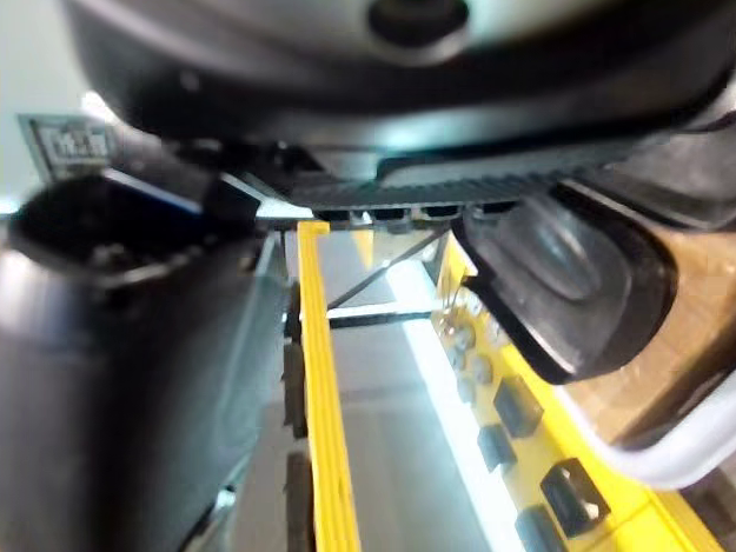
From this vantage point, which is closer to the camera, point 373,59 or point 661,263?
point 373,59

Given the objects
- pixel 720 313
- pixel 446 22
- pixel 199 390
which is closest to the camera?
pixel 446 22

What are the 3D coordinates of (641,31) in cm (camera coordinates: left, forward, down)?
(-3.0, 3.9, -2.7)

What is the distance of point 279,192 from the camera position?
0.235ft

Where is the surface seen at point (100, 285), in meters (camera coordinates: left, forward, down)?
(0.030, 0.041, 0.001)

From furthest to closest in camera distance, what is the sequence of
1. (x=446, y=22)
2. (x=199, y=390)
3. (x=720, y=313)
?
1. (x=720, y=313)
2. (x=199, y=390)
3. (x=446, y=22)

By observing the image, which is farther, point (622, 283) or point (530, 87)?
point (622, 283)

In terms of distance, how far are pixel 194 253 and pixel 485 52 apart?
0.046m

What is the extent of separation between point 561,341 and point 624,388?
0.172ft

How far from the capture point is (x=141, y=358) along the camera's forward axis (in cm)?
4.8

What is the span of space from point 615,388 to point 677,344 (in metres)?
0.067

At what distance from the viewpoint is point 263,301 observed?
0.252 feet

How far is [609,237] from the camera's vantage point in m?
0.232

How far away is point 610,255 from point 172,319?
0.262 m

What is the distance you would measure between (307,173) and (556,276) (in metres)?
0.267

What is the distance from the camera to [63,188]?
4.9 cm

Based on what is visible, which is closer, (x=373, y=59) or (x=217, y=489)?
(x=373, y=59)

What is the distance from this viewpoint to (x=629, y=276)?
8.67 inches

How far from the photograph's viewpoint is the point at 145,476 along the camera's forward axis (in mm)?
56

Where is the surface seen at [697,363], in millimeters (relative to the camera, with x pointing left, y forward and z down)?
(-197, 206, 52)

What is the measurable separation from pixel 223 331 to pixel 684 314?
0.255 meters

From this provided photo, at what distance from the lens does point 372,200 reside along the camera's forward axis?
7.7cm

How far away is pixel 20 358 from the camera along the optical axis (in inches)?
1.59
